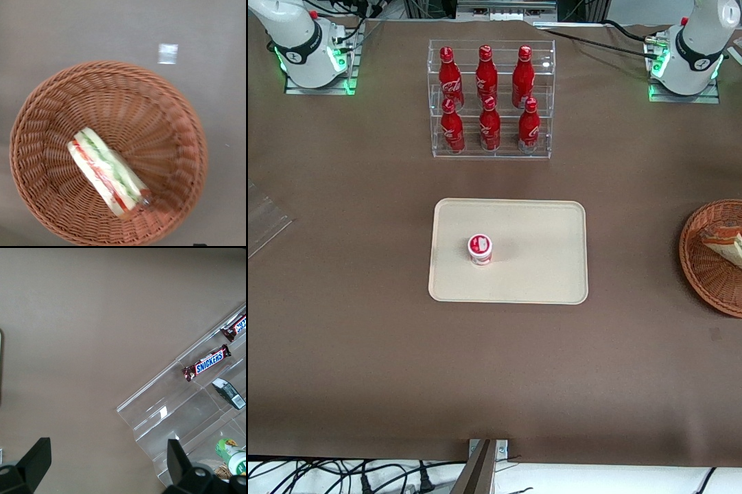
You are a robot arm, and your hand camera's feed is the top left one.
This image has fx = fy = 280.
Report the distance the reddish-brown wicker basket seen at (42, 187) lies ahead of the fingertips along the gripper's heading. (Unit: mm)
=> Roughly 286 mm.
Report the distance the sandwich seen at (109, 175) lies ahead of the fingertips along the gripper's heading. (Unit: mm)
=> Roughly 212 mm.
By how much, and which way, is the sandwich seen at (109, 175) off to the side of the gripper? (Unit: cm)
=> Close to 1.5 cm to the left.
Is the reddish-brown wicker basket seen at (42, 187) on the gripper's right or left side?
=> My answer: left.
